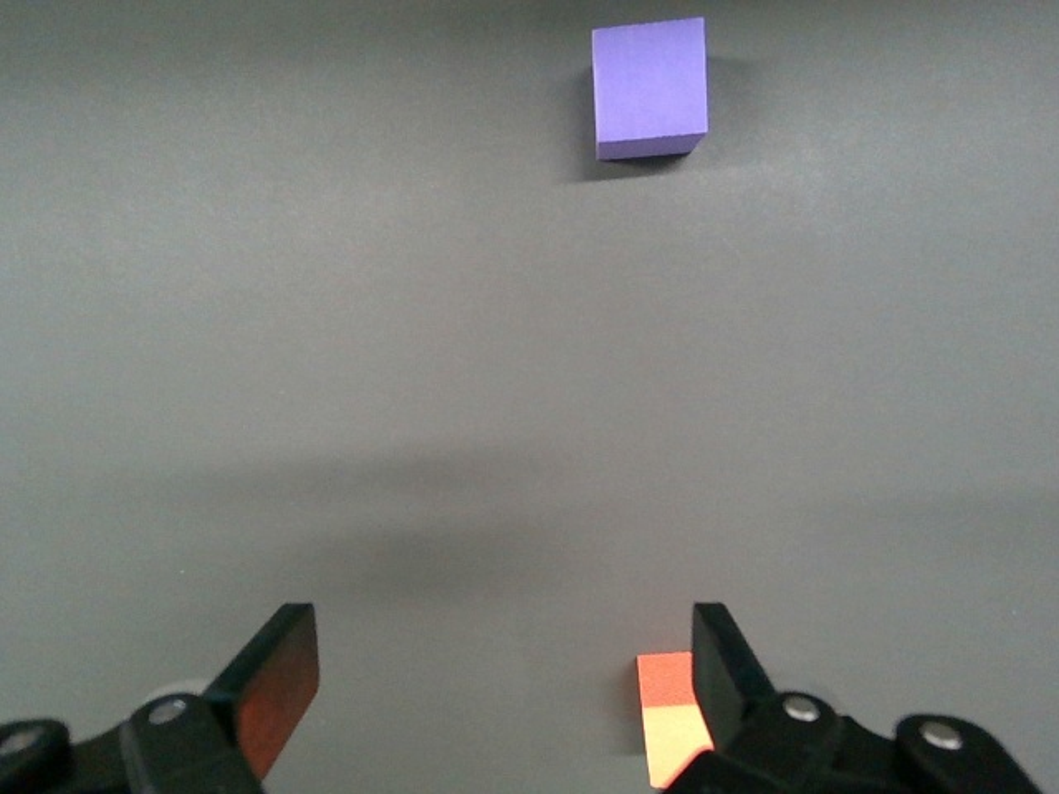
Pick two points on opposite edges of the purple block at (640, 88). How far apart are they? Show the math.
True span ≈ 6.1 cm
Opposite edges: (595, 91), (706, 86)
Span in pixels = √((706 − 595)² + (91 − 86)²) = 111 px
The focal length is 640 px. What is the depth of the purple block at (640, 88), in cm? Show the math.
Distance from the camera = focal length × true span ÷ span in pixels = 640 × 6.1 ÷ 111 = 35.2 cm
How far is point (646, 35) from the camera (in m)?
0.350
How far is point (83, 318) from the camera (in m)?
0.469
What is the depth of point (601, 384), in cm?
44.3
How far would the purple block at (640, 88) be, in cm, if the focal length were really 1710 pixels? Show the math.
Distance from the camera = focal length × true span ÷ span in pixels = 1710 × 6.1 ÷ 111 = 94.0 cm
